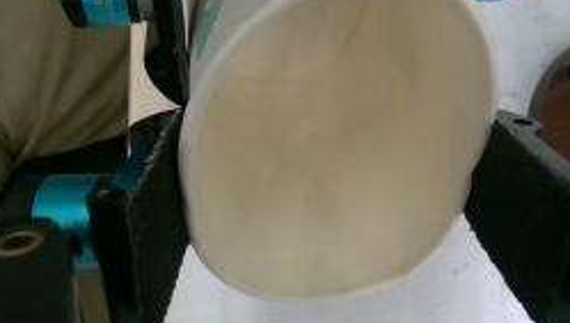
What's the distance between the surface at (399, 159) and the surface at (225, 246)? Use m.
~0.048 m
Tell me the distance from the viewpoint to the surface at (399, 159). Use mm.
It's about 120 mm away.
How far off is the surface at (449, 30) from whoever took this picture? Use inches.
It's 3.6 in away.
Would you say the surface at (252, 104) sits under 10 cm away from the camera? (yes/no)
No.
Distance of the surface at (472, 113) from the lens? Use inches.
Estimated at 3.8 in.
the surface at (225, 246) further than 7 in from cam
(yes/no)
No.
